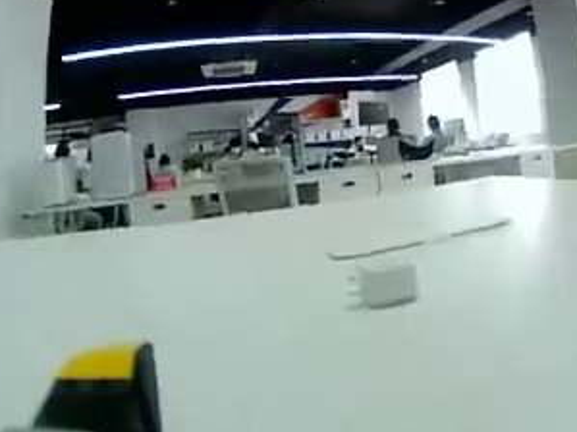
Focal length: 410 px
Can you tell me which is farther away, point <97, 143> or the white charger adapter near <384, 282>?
point <97, 143>
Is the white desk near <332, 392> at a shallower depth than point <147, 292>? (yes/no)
yes
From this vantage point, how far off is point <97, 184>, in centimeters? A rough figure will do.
approx. 243 cm
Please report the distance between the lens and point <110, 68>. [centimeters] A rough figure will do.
approx. 520 cm
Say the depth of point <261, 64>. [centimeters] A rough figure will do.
approx. 548 cm
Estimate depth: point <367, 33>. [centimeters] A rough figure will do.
approx. 502 cm
